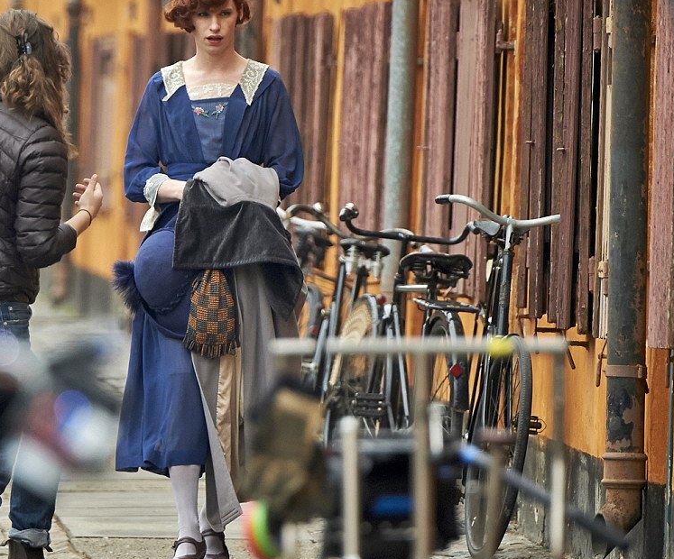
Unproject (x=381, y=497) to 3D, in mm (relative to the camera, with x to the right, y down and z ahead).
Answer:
(88, 436, 7862)

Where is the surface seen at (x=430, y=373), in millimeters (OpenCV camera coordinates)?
(422, 424, 17704)

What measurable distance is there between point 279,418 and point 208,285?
6724mm

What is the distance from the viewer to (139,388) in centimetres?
1463

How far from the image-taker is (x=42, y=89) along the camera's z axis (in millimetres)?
12350

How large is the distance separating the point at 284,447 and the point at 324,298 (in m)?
17.8

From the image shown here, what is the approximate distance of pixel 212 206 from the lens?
14.1 m

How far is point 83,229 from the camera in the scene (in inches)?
513

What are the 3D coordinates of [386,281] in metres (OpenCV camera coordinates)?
(0.26, 0.01, 20.22)

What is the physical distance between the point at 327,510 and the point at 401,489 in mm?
419

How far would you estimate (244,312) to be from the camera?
14404 millimetres

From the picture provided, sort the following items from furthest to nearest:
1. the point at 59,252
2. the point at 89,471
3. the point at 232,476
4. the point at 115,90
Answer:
1. the point at 115,90
2. the point at 232,476
3. the point at 59,252
4. the point at 89,471

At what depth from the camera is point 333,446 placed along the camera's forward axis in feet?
26.2

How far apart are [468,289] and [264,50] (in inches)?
413

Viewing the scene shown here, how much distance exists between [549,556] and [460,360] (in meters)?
1.01

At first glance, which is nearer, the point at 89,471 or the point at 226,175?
the point at 89,471

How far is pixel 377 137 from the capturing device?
22.1 meters

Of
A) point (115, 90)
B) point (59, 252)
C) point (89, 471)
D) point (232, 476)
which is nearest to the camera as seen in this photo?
point (89, 471)

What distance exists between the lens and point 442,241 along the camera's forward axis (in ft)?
55.1

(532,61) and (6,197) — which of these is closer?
(6,197)

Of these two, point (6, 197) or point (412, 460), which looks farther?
point (6, 197)

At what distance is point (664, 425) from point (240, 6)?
2.33 meters

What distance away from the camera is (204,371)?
14.4m
